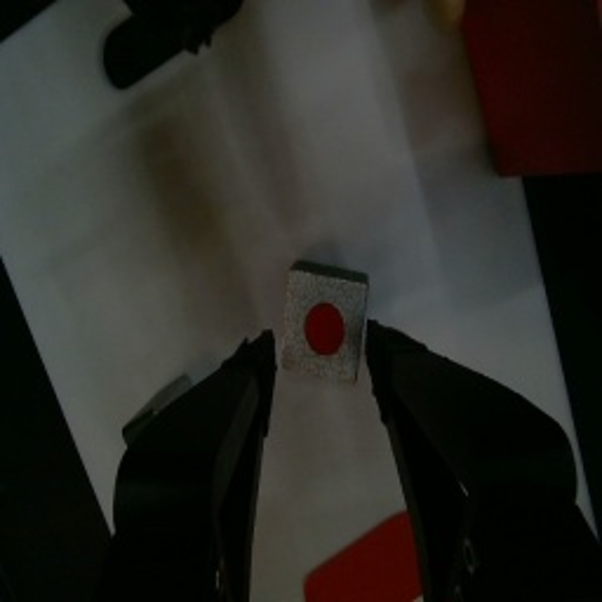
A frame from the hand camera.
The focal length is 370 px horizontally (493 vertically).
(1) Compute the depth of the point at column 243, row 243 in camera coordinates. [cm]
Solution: approximately 18.6 cm
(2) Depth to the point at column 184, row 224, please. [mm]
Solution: approximately 189 mm
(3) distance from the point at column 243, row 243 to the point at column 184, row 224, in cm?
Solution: approximately 3.2 cm
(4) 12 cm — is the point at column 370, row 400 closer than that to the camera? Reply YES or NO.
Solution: NO
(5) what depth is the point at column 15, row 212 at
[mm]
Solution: approximately 200 mm
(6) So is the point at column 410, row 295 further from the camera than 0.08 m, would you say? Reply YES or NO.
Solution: YES
